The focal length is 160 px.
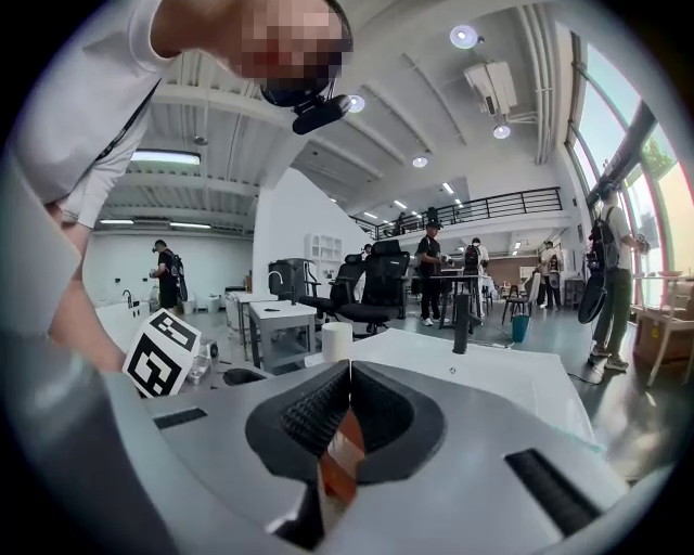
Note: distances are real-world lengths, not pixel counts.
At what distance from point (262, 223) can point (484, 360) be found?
10.649 feet

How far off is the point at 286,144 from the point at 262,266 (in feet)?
6.412

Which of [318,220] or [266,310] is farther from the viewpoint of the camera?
[318,220]

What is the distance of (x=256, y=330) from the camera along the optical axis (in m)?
1.519

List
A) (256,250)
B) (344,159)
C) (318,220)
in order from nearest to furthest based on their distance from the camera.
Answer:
1. (256,250)
2. (318,220)
3. (344,159)

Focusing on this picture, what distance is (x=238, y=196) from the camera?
10.530 feet

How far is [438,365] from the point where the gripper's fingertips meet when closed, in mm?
442

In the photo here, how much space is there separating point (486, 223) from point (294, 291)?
6.274 meters

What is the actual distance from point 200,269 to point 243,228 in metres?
2.042

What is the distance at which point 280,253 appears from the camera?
3.585m

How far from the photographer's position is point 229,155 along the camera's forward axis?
188.1 cm

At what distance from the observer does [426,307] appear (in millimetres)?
2614

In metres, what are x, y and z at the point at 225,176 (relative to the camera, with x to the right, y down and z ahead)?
(-2.401, -1.953, 2.367)

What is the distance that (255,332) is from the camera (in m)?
1.506

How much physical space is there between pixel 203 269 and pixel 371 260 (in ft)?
18.729

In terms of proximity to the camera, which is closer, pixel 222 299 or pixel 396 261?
pixel 396 261

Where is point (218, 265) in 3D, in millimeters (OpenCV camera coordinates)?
(-4506, -454, 4685)

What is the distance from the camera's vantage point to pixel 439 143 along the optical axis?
5036 millimetres

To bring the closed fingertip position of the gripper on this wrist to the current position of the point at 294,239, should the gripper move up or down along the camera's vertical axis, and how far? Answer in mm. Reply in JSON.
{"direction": "up", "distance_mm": 1013}

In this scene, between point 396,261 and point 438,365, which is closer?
point 438,365

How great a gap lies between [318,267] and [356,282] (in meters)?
2.450

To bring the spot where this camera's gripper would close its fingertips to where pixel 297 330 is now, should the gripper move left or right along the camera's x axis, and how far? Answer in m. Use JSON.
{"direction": "left", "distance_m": 0.654}

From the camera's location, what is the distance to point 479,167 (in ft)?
14.822

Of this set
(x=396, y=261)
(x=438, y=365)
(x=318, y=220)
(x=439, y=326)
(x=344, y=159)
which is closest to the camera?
(x=438, y=365)

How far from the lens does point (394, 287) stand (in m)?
1.660

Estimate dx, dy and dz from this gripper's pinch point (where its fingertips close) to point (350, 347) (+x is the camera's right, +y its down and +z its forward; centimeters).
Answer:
(0.7, 13.9, 32.7)

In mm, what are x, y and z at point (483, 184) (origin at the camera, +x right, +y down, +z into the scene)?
(4880, -3463, 4588)
